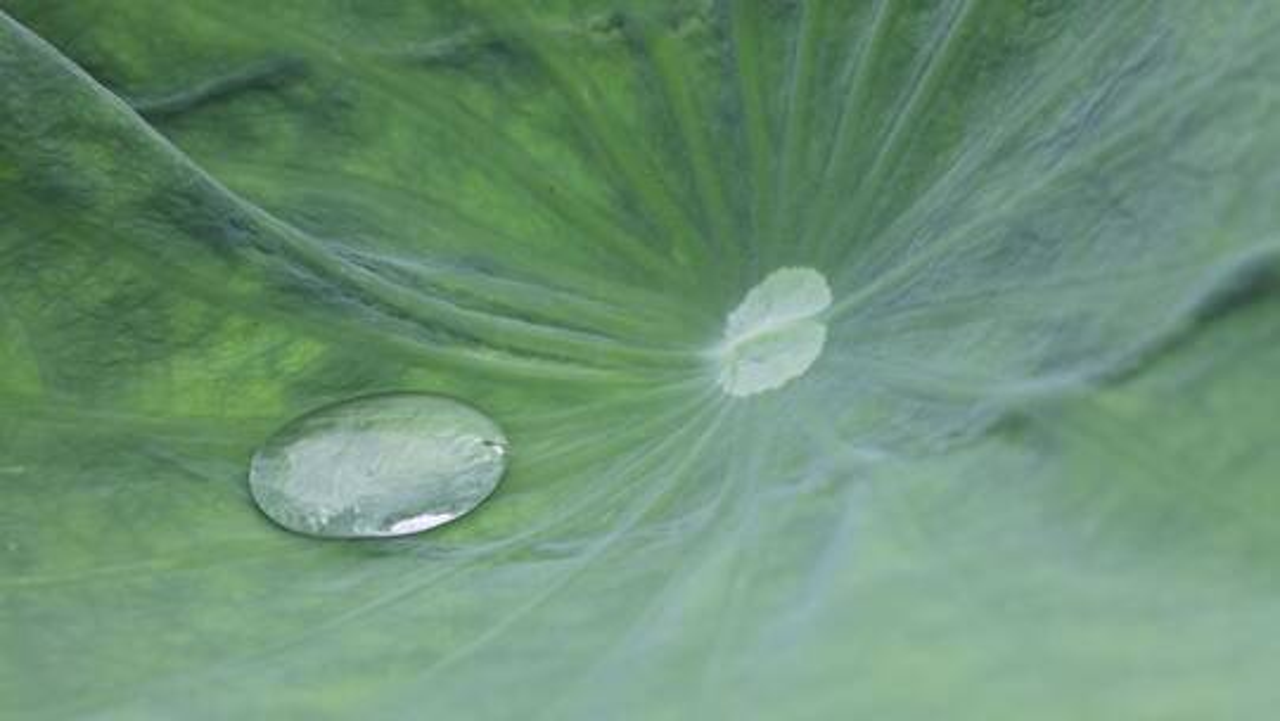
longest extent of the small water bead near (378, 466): 1.1 inches
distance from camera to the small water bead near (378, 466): 11.5 inches
